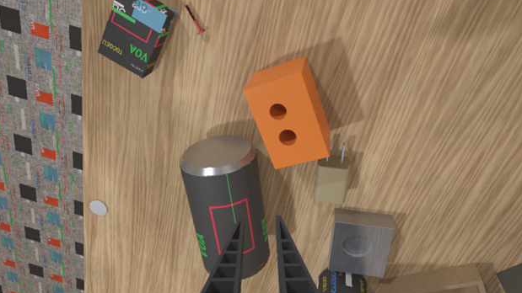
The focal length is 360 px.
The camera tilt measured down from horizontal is 60°.
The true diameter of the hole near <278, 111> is 1.3 cm.
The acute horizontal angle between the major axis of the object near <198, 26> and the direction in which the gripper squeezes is 62°.
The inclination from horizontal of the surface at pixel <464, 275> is 90°.
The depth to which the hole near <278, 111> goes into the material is 1.7 cm.
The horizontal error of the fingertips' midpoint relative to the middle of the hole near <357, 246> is 15.2 cm.
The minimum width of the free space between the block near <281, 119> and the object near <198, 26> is 5.2 cm.
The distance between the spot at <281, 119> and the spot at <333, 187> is 8.8 cm.
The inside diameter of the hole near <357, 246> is 2.7 cm.
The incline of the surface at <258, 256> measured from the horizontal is 57°.
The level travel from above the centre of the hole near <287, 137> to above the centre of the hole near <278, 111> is 2.2 cm.
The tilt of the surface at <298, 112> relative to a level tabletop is 0°.
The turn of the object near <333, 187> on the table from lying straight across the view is 88°.
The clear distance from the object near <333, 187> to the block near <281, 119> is 0.5 cm.
